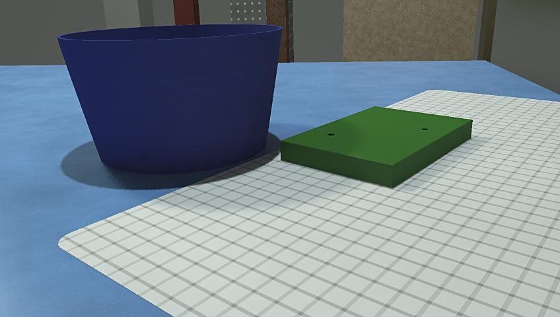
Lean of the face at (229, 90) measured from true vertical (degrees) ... 10°
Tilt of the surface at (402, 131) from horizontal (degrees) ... 0°
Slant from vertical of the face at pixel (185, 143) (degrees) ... 10°
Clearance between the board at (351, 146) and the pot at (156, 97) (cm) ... 2.0 centimeters
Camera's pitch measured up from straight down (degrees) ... 71°
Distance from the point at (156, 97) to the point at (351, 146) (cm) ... 13.3 centimeters
